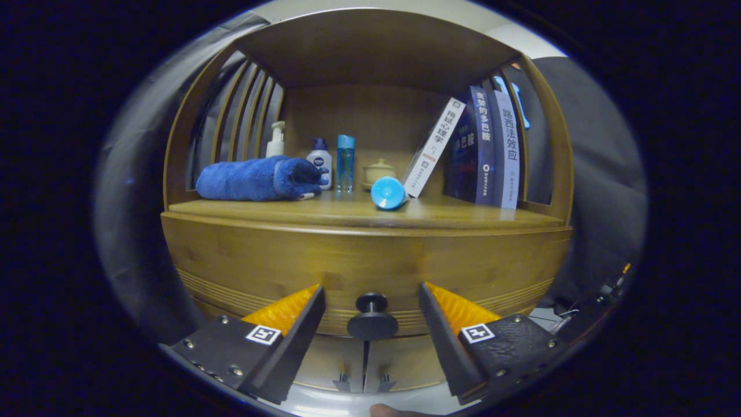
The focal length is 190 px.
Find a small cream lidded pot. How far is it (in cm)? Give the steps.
Position in the image: (379, 171)
Edges: (364, 178), (392, 165)
Size in the image = √((392 − 364)² + (178 − 165)²) = 31 px
Real size ≈ 6.5 cm
Distance = focal length × real size / size in the image = 190 × 6.5 / 31 = 39.8 cm
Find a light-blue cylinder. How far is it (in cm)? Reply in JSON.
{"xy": [388, 193], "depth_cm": 17.3}
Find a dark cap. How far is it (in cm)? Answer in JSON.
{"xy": [319, 145], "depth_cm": 38.7}
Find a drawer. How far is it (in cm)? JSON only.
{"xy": [365, 261], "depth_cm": 14.0}
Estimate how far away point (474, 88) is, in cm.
24.6
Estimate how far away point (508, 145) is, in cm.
23.5
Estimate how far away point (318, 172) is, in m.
0.31
